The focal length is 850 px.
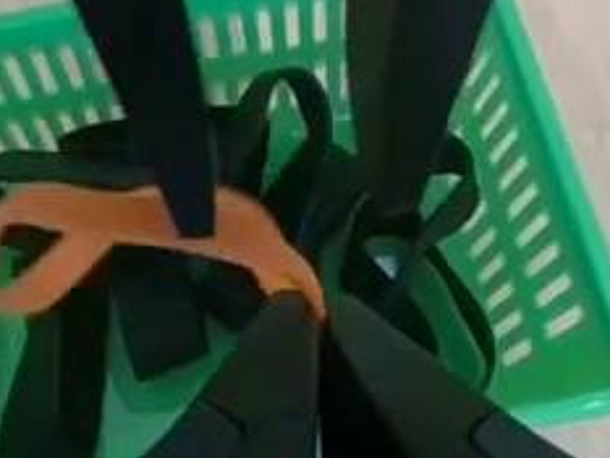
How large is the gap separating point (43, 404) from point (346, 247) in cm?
8.1

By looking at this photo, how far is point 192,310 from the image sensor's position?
202 millimetres

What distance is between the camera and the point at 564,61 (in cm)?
25.1

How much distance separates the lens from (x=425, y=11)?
80 millimetres

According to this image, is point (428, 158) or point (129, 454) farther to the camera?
point (129, 454)

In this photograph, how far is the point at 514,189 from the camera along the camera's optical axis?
0.20m

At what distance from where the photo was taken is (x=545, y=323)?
190mm

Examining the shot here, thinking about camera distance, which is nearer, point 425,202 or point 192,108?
point 192,108

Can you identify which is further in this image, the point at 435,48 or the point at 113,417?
the point at 113,417

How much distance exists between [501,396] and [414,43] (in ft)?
0.44

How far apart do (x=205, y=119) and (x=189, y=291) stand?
0.13 meters

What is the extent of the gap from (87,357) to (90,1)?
14.7cm

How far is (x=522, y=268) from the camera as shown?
0.20m

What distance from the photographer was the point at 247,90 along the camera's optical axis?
20.4 cm

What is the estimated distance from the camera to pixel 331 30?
8.42 inches

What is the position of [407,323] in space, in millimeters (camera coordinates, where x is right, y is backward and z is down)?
(23, -202, 22)

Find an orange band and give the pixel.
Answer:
[87, 236]

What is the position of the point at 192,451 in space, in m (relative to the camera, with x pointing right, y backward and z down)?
(-0.009, -0.065, 0.017)
